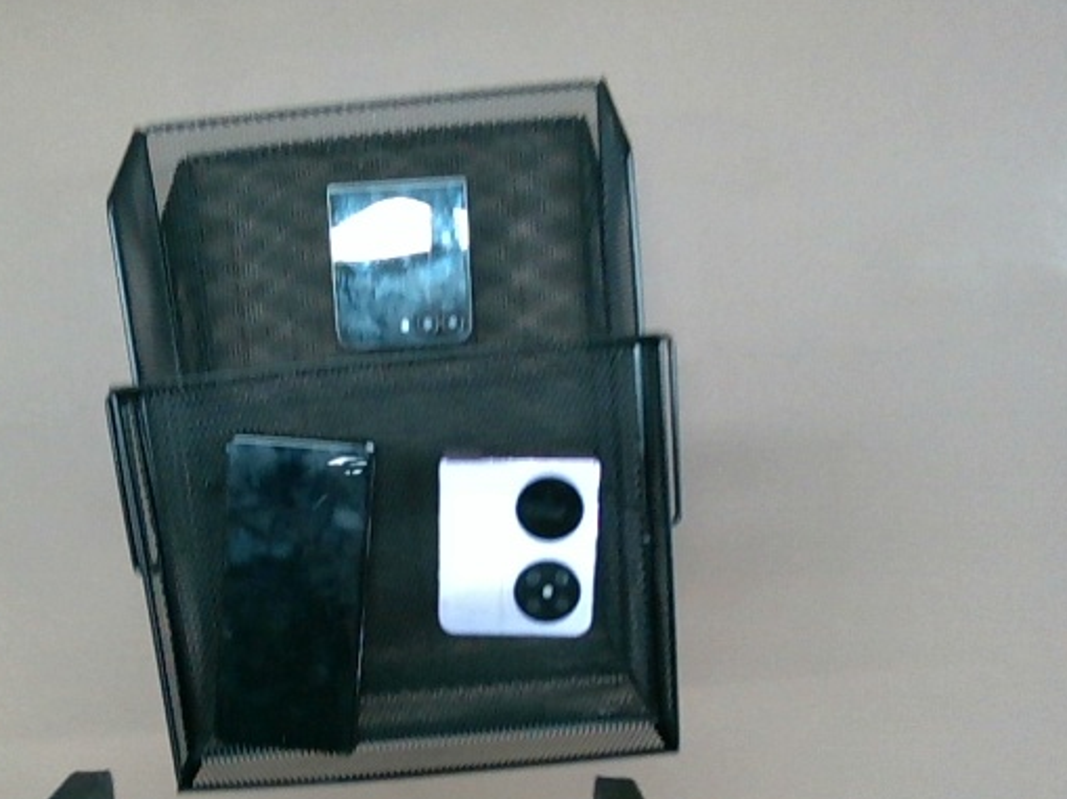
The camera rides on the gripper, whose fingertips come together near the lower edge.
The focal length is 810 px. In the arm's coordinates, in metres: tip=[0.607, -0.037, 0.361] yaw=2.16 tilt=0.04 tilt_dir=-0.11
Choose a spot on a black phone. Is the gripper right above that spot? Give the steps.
Black phone: at (298, 493)
Where the gripper would land: (404, 510)
Offset right in the image ≈ -0.048 m
Offset up in the image ≈ 0.029 m
Image right, in the arm's axes = (cos(yaw), sin(yaw)) = (cos(2.16), sin(2.16)) = (-0.556, 0.831)
Image up, in the arm's axes = (-sin(yaw), cos(yaw)) = (-0.831, -0.556)
Move = offset right * image right + offset up * image up = -0.048 * (-0.556, 0.831) + 0.029 * (-0.831, -0.556) = (0.003, -0.056) m
Target = tip + move = (0.607, -0.037) + (0.003, -0.056) = (0.610, -0.093) m
Length of the move = sqrt(0.003^2 + (-0.056)^2) = 0.056 m
Lined up (within 0.02 m)? 0.056 >= 0.02, so no
